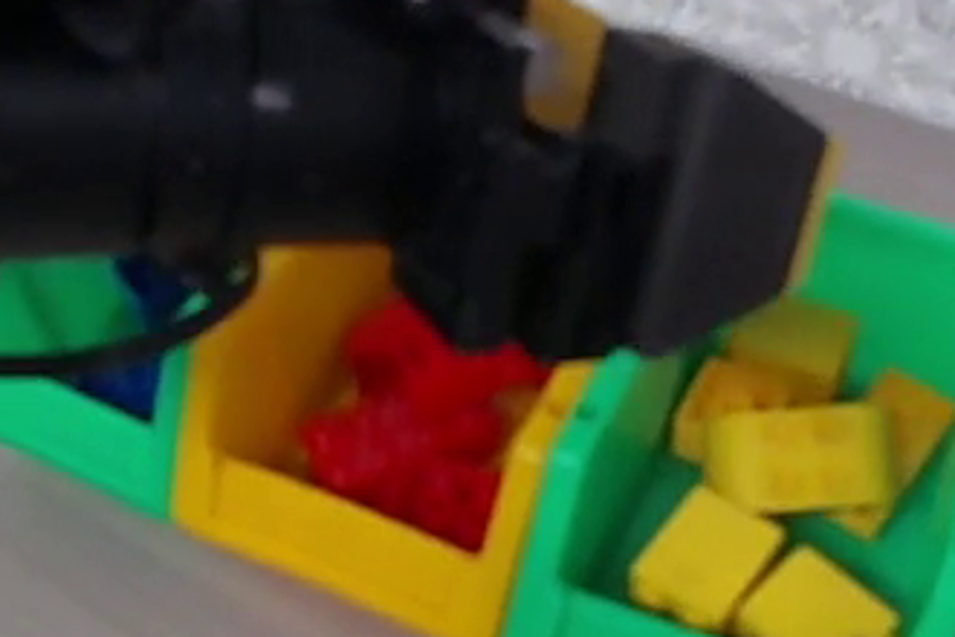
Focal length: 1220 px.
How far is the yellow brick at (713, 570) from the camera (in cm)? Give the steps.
Physical span: about 3.3 cm
Edge pixels: (660, 531), (746, 594)
Apparent span = sqrt((746 - 660)^2 + (594 - 531)^2) = 107 px
Depth = focal length * physical span / apparent span = 1220 * 3.3 / 107 = 37.6 cm
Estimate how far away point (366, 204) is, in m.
0.223
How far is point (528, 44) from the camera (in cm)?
21.4
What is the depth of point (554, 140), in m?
0.220
